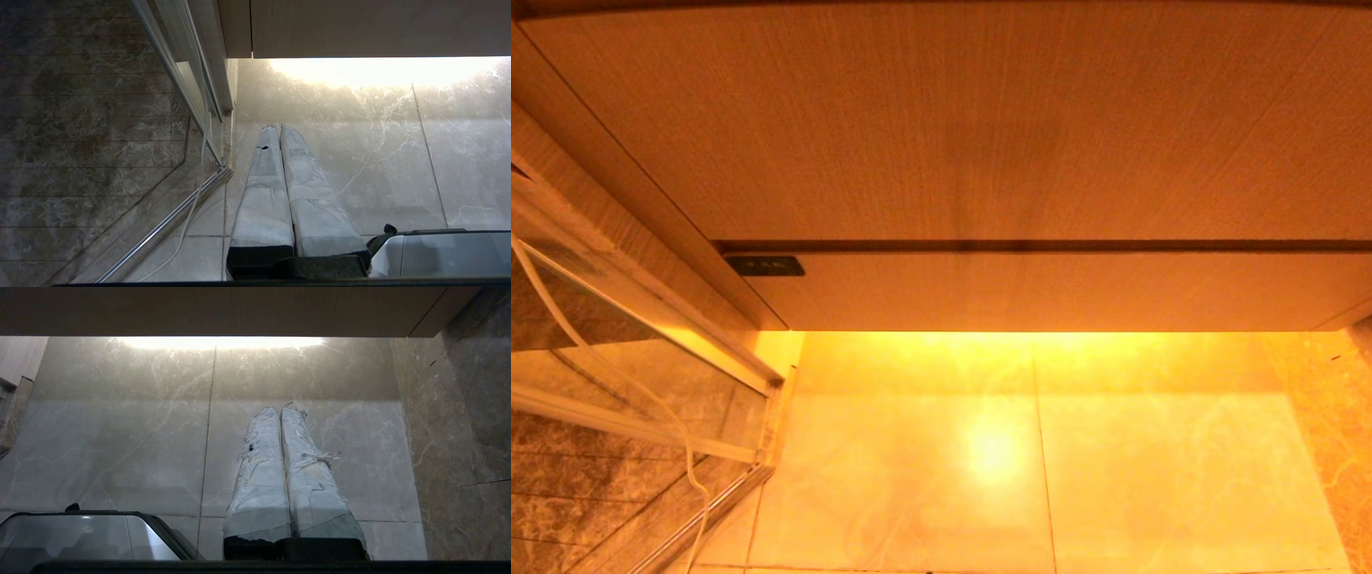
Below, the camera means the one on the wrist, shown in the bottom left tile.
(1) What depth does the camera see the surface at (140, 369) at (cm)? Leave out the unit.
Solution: 81.4
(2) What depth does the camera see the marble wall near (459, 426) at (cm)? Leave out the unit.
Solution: 51.4
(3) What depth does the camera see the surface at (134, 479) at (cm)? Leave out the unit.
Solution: 70.2
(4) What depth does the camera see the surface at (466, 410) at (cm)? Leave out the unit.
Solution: 49.4
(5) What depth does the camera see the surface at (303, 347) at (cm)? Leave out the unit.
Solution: 83.5
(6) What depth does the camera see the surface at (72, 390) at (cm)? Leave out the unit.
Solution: 79.2
